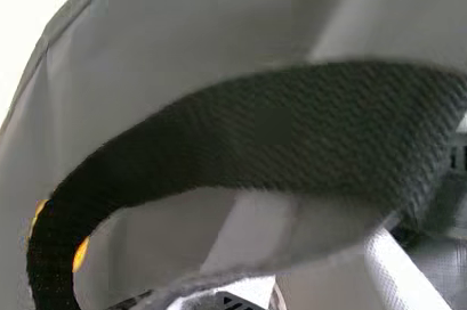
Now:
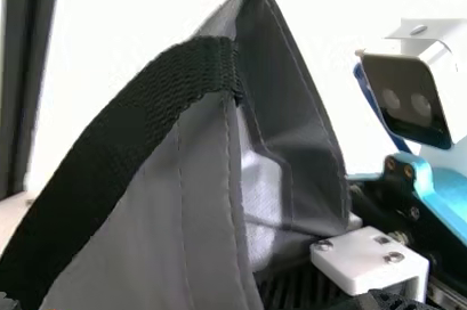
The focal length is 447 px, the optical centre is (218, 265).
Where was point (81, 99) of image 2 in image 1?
out of view
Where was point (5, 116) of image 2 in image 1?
out of view
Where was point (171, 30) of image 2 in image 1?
out of view
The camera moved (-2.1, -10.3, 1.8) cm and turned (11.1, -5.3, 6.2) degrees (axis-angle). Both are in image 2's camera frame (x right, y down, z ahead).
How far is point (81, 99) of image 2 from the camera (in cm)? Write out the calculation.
In image 1: out of view, so can't triangulate
Estimated depth: about 42.7 cm
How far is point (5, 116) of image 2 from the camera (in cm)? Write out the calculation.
In image 1: out of view, so can't triangulate
Estimated depth: about 37.1 cm
